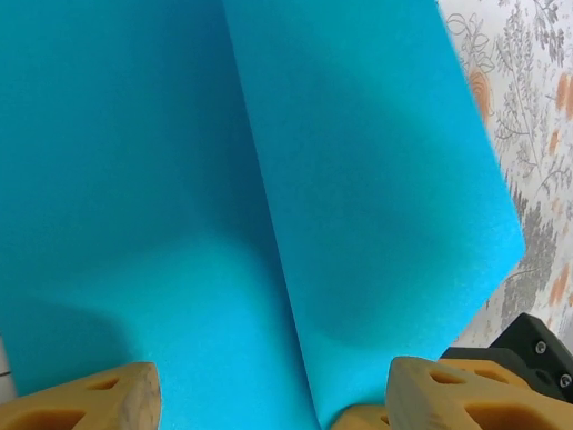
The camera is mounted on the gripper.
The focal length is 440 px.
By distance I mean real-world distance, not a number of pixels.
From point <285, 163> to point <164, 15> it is 1.6 in.
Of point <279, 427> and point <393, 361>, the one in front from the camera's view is point <393, 361>.
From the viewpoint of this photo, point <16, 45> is 2.8 in away.
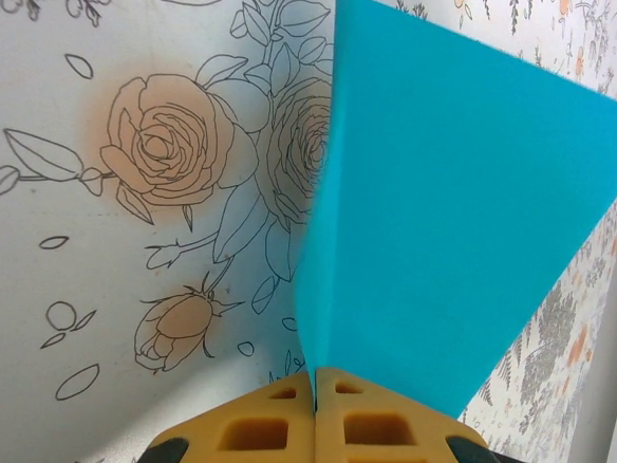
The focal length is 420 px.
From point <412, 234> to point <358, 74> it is 1.4 in.
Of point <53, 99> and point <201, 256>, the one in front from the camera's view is point <53, 99>.
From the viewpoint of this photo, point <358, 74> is 3.3 in away.
